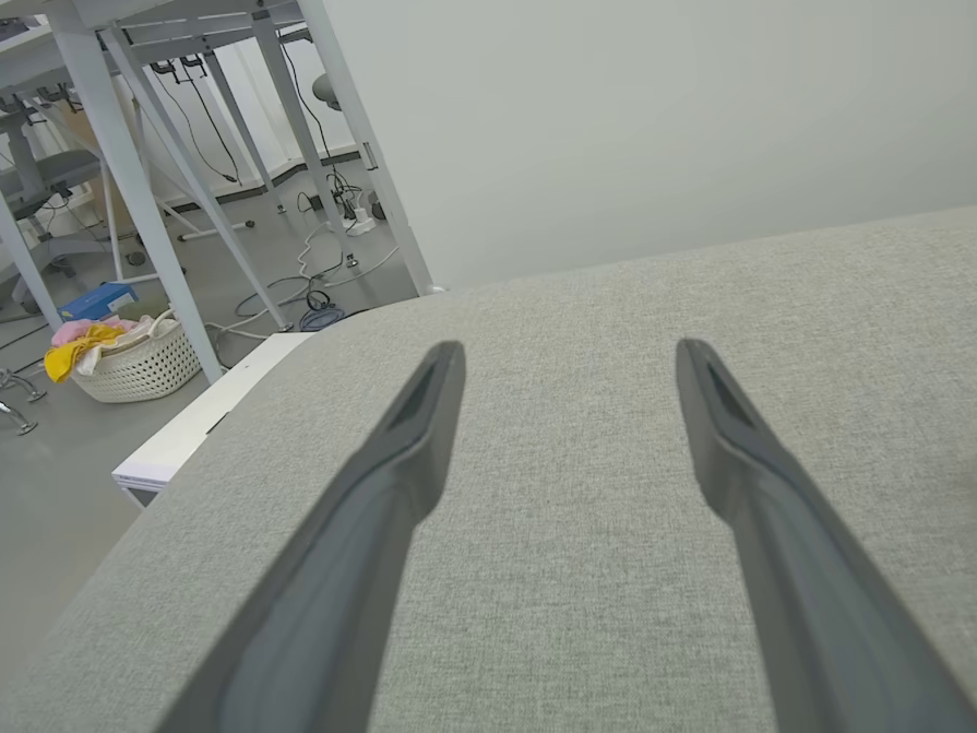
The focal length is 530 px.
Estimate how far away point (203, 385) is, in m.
1.226
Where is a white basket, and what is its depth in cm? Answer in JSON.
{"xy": [138, 374], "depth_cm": 118.1}
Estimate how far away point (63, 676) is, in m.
0.243
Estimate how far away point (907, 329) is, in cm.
28.0
